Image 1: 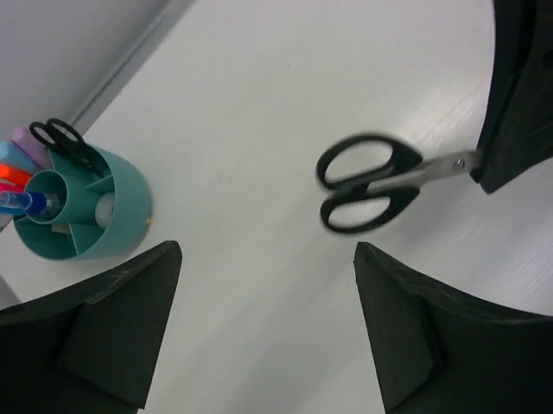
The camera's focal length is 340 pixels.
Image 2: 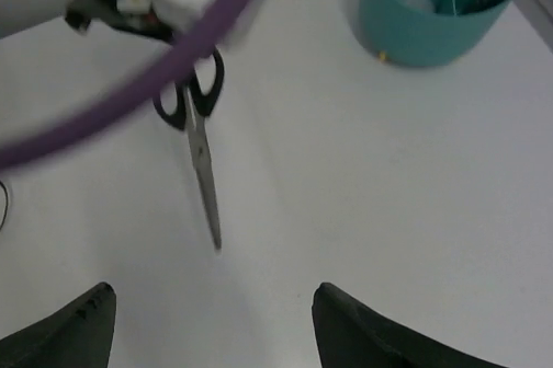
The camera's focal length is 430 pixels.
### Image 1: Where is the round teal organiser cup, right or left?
Left

